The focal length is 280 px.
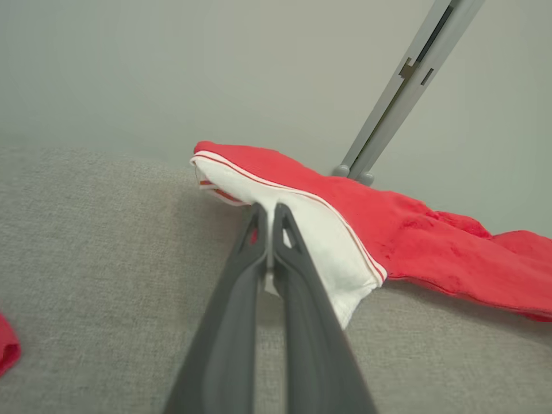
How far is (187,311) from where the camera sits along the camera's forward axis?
162 mm

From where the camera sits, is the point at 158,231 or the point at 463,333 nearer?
the point at 158,231

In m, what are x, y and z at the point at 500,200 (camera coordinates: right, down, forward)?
(0.625, -0.017, 0.794)

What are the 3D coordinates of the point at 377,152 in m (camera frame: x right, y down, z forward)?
(0.241, -0.131, 0.674)

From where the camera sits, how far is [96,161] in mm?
238

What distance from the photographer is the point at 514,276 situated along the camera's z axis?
10.49 inches

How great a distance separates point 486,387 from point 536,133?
28.21 inches

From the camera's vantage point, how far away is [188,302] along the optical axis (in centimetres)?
16.8

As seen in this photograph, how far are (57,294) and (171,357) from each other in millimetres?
71

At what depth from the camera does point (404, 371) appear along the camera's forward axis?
18.8 cm

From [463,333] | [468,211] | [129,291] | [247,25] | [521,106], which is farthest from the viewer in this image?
[468,211]

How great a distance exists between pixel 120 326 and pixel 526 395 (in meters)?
0.29

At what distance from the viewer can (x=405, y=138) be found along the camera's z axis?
65.0 centimetres

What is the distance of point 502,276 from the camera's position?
0.26 m

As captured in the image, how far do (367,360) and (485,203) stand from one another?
81.5 centimetres

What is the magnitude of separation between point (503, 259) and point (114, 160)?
1.256ft

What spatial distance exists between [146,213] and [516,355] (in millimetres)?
327

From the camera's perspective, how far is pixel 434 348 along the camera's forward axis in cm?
21.3

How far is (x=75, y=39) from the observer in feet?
1.51

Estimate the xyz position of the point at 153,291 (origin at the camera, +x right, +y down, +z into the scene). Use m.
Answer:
(-0.073, 0.051, 0.164)

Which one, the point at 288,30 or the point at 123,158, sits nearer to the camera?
the point at 123,158

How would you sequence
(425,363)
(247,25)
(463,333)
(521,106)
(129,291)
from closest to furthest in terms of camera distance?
(129,291)
(425,363)
(463,333)
(247,25)
(521,106)

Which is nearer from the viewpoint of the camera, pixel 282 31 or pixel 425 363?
pixel 425 363
